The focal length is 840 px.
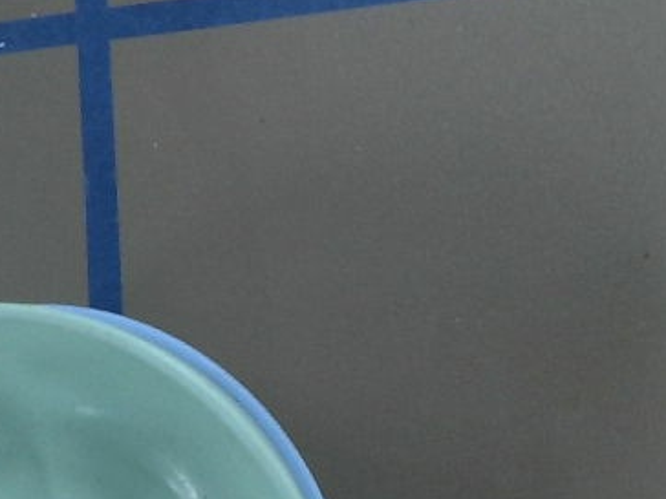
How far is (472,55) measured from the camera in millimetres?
234

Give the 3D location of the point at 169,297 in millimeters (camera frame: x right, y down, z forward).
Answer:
(-46, 13, 236)

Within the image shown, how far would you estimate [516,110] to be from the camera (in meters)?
0.232

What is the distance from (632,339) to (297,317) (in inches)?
3.41

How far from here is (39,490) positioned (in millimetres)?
216

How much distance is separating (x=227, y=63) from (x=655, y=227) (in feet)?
0.405

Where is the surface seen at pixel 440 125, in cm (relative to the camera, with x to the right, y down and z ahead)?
(2.9, -3.4, 23.4)

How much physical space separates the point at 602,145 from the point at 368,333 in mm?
79

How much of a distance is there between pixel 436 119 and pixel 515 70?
25mm

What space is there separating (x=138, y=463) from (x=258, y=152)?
9.0 cm

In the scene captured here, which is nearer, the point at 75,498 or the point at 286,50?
the point at 75,498

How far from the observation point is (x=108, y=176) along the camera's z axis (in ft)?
0.785

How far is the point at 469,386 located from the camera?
0.228 meters

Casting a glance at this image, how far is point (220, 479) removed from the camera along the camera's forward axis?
0.210m

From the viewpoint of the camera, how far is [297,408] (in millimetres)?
231

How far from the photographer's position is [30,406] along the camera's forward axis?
210 mm

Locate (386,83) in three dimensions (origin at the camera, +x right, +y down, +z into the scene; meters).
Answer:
(0.015, -0.046, 0.235)

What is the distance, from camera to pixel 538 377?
0.227 meters

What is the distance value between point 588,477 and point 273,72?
0.136 metres

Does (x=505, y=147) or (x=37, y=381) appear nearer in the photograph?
(x=37, y=381)
